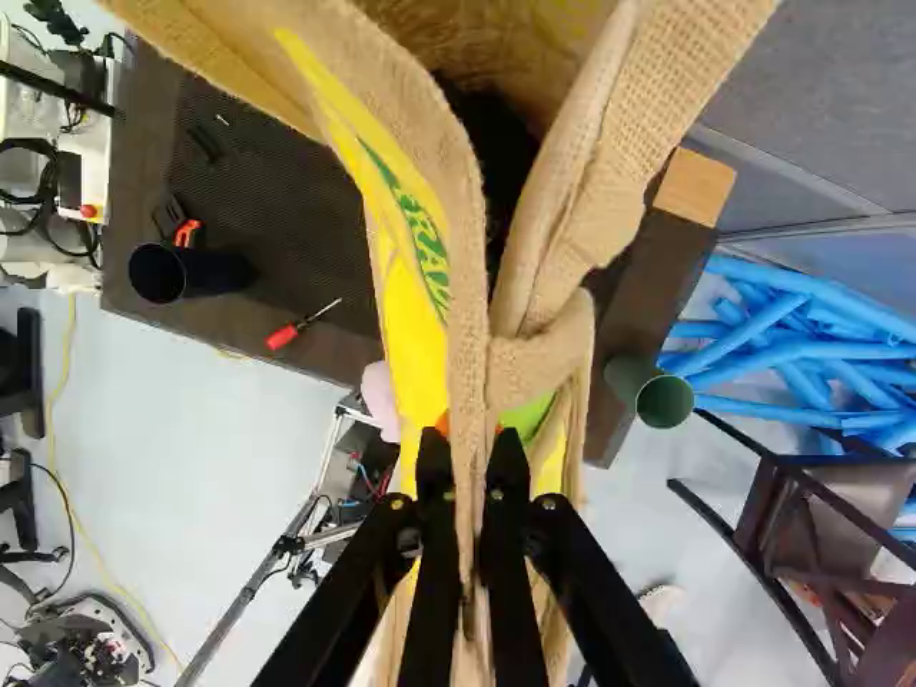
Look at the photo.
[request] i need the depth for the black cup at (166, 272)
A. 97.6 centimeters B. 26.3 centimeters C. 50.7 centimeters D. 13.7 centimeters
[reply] C
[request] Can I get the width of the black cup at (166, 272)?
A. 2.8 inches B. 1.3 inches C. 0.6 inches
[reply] A
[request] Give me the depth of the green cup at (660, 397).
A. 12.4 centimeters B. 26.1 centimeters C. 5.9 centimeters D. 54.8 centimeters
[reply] D
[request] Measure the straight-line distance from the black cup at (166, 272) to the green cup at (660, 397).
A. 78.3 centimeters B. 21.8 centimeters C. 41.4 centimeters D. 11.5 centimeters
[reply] A
